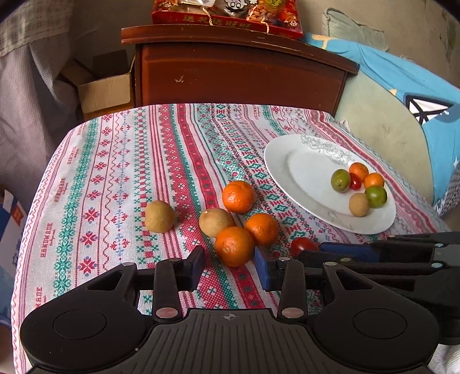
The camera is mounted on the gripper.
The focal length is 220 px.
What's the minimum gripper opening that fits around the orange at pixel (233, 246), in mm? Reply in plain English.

For the orange at pixel (233, 246), the width is 30 millimeters.

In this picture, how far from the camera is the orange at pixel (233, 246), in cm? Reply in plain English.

The orange at pixel (233, 246) appears at a camera distance of 15.7 centimeters.

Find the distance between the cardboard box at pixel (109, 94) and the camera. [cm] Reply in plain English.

The cardboard box at pixel (109, 94) is at a depth of 37.3 centimeters.

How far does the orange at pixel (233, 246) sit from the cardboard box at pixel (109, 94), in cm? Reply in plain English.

A string stretched from the cardboard box at pixel (109, 94) to the orange at pixel (233, 246) would measure 43.3 centimeters.

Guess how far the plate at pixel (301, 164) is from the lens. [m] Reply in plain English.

In this image, the depth of the plate at pixel (301, 164) is roughly 0.286 meters.

